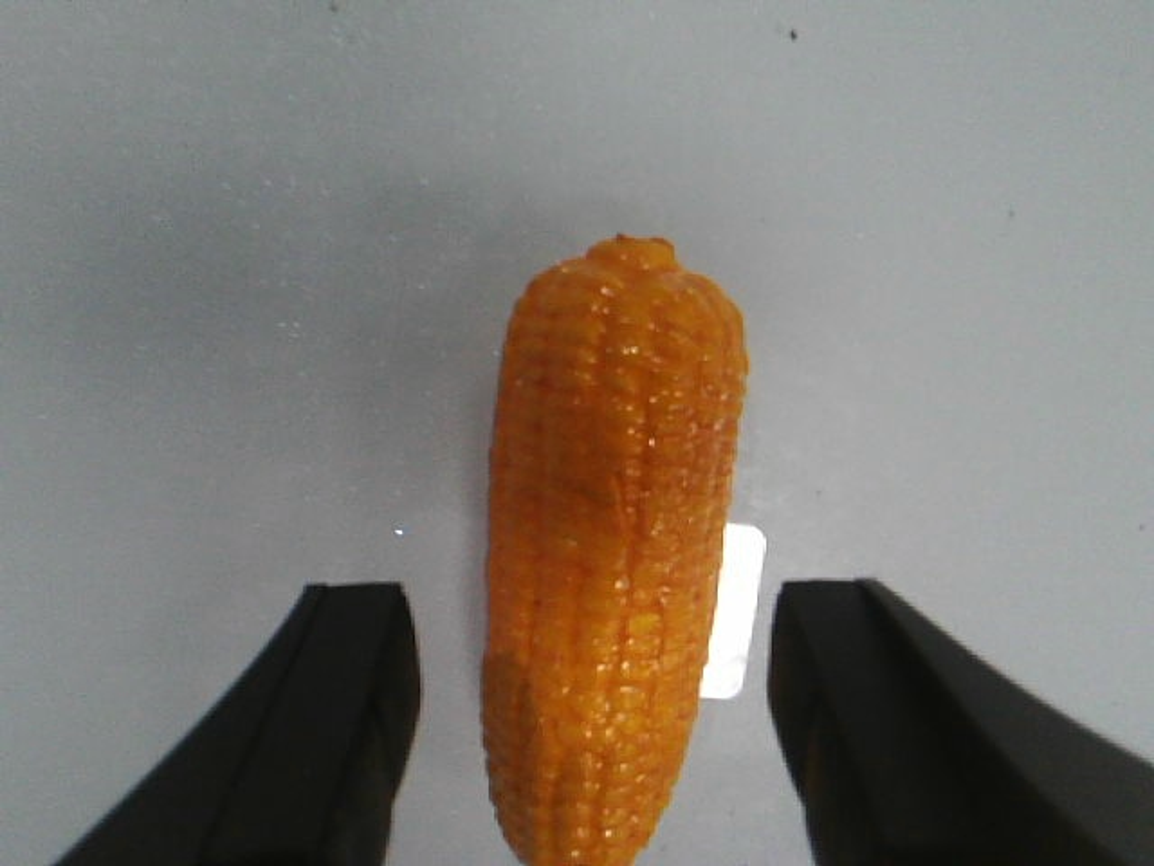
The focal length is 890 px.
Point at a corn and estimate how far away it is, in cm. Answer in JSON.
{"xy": [622, 368], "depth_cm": 15.6}
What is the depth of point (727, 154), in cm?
19.6
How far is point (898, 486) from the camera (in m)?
0.209
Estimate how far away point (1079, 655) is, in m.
0.217
